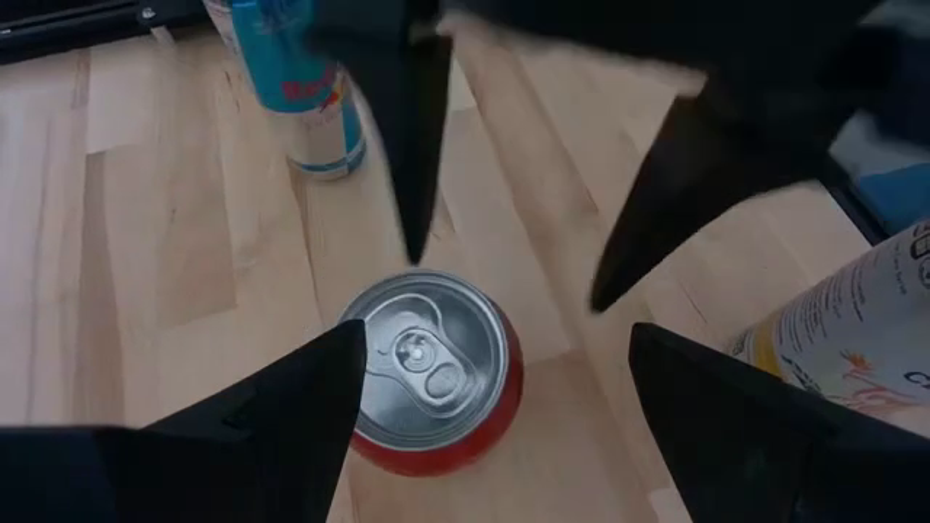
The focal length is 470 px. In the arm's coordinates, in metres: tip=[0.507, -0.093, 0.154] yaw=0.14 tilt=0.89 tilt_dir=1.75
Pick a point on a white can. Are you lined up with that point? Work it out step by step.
White can: at (858, 349)
Spot straight below the gripper: (509, 388)
Gap right in the image ≈ 0.129 m
Gap up in the image ≈ 0.022 m
Image right, in the arm's axes = (cos(yaw), sin(yaw)) = (cos(0.14), sin(0.14)) = (0.990, 0.140)
Image up, in the arm's axes = (-sin(yaw), cos(yaw)) = (-0.140, 0.990)
Move = gap right × image right + gap up × image up = 0.129 × (0.990, 0.140) + 0.022 × (-0.140, 0.990) = (0.125, 0.040) m
New position = tip + move = (0.507, -0.093) + (0.125, 0.040) = (0.632, -0.053) m
Distance to move = √(0.125² + 0.040²) = 0.131 m
Lined up (within 0.02 m)? 0.131 ≥ 0.02, so no
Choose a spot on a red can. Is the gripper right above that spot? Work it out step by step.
Red can: at (430, 381)
Spot straight below the gripper: (509, 388)
Gap right in the image ≈ -0.023 m
Gap up in the image ≈ 0.002 m
Image right, in the arm's axes = (cos(yaw), sin(yaw)) = (cos(0.14), sin(0.14)) = (0.990, 0.140)
Image up, in the arm's axes = (-sin(yaw), cos(yaw)) = (-0.140, 0.990)
Move = gap right × image right + gap up × image up = -0.023 × (0.990, 0.140) + 0.002 × (-0.140, 0.990) = (-0.023, -0.001) m
New position = tip + move = (0.507, -0.093) + (-0.023, -0.001) = (0.484, -0.094) m
Distance to move = √((-0.023)² + (-0.001)²) = 0.023 m
Lined up (within 0.02 m)? 0.023 ≥ 0.02, so no
